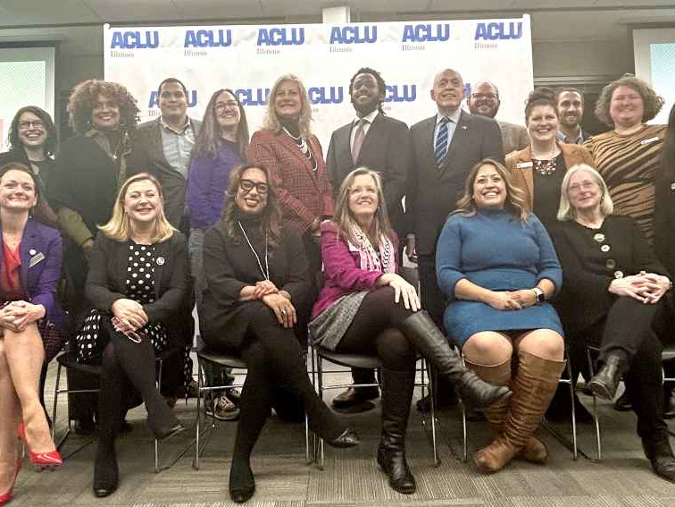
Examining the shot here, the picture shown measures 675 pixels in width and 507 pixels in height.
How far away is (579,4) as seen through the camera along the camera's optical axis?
5.41 metres

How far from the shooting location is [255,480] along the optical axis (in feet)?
8.14

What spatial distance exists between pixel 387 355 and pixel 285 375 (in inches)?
16.6

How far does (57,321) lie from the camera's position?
8.52 feet

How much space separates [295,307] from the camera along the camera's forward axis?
2680 mm

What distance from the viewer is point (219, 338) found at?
2561 millimetres

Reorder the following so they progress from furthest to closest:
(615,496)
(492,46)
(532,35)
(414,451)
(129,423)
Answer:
1. (532,35)
2. (492,46)
3. (129,423)
4. (414,451)
5. (615,496)

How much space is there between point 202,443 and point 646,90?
2.91 metres

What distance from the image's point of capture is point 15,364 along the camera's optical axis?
236cm

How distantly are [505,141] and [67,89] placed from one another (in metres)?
4.55

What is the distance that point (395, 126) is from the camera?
3.40m

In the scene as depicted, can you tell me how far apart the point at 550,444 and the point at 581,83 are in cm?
463

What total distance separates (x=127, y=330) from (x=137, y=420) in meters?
1.20

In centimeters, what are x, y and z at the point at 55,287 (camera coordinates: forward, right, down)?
(263, -125, 15)

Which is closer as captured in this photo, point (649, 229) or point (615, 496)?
point (615, 496)

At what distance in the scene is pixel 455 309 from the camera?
2.65m

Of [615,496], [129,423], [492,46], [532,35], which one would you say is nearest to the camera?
[615,496]

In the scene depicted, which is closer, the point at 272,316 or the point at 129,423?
the point at 272,316

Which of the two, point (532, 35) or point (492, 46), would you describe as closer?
point (492, 46)

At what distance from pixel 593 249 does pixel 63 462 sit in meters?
2.59

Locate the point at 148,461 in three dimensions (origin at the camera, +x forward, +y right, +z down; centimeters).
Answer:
(274, -85, 93)

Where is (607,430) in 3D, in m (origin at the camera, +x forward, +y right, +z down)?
(3.06, 1.35, 0.87)

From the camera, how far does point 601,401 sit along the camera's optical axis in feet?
11.9
